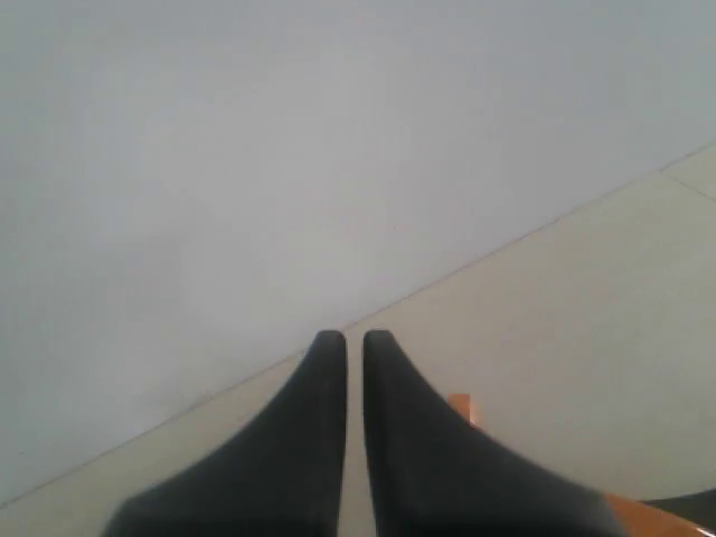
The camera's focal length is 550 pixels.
(1) Work out how far pixel (691, 289) is from the camera's viewpoint.
Solution: I'd estimate 52.5 centimetres.
(2) Camera-to-pixel (119, 326) range?
Solution: I'd estimate 41.0 centimetres.
(3) Guess how far pixel (584, 430) is from the lens.
Solution: It's roughly 43.4 centimetres from the lens.
(4) In this picture, how far from the camera is pixel (693, 208)?
Solution: The depth is 60.9 centimetres.
(5) What's the depth of pixel (310, 243) in this frame?
Solution: Close to 45.7 centimetres.
(6) Work out how far pixel (85, 60) is from the camera's viewpoint.
Solution: Estimated at 29.8 centimetres.
(7) Tell me how far into the scene pixel (566, 151) sits, measured from the camera.
Solution: Maybe 54.9 centimetres.
